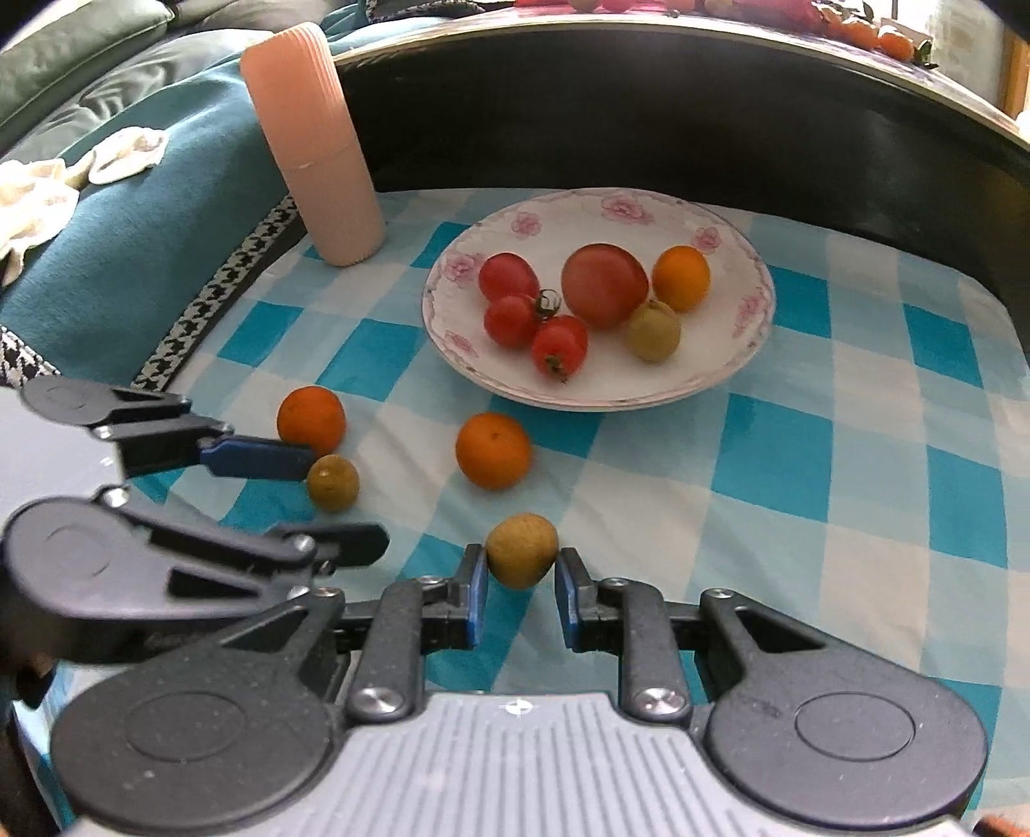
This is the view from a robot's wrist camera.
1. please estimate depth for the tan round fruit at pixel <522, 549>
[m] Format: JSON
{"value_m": 0.132}
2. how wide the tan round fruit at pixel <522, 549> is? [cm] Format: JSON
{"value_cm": 2.2}
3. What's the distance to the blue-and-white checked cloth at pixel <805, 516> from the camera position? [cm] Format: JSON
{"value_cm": 17.1}
